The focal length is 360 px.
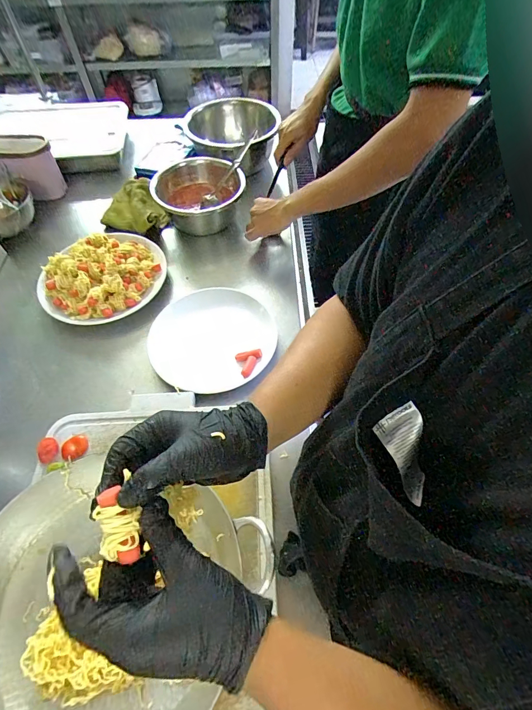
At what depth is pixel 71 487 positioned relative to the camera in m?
0.488

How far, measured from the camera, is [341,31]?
0.604m

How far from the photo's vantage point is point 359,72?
0.635 metres

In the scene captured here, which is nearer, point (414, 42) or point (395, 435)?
point (395, 435)

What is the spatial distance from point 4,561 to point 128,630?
0.341 m

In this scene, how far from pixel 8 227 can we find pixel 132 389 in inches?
21.80

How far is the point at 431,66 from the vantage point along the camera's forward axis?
1.563 feet

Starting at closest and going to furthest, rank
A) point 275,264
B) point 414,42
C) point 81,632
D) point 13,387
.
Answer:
point 81,632
point 414,42
point 13,387
point 275,264

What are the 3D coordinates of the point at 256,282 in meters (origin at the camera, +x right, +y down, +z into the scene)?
(-0.019, -0.154, 0.756)

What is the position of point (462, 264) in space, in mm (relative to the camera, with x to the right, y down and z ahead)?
(151, -70, 276)

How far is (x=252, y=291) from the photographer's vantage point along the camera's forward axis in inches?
28.85

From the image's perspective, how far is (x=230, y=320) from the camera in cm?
67.8

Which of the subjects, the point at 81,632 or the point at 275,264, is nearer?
the point at 81,632

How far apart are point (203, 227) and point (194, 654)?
763mm

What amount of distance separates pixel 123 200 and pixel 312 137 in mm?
476

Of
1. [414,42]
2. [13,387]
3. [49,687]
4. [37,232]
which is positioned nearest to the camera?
[49,687]

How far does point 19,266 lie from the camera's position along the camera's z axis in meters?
0.843

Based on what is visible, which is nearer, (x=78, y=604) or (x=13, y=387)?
(x=78, y=604)

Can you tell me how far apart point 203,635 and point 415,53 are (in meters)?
0.660

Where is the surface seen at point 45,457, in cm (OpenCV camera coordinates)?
(-32.9, 15.3, 53.5)

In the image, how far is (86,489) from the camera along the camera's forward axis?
500 mm

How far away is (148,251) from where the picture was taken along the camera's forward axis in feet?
2.587

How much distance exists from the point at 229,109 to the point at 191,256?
1.662ft
